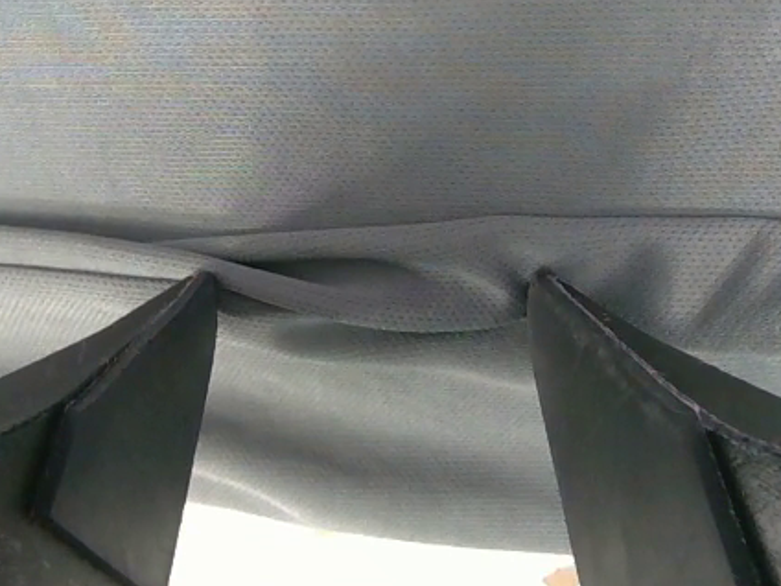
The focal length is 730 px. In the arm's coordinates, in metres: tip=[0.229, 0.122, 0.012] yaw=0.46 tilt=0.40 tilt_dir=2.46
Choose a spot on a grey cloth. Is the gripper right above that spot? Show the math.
Grey cloth: at (373, 37)
Going straight down, the gripper lands at: (371, 291)
Offset right in the image ≈ 0.000 m
Offset up in the image ≈ 0.052 m
Image right, in the arm's axes = (cos(yaw), sin(yaw)) = (cos(0.46), sin(0.46)) = (0.896, 0.444)
Image up, in the arm's axes = (-sin(yaw), cos(yaw)) = (-0.444, 0.896)
Move = offset right × image right + offset up × image up = 0.000 × (0.896, 0.444) + 0.052 × (-0.444, 0.896) = (-0.023, 0.047) m
Goal = tip + move = (0.229, 0.122) + (-0.023, 0.047) = (0.206, 0.169) m
Distance to move = √((-0.023)² + 0.047²) = 0.052 m
Lined up (within 0.02 m)? 0.052 ≥ 0.02, so no
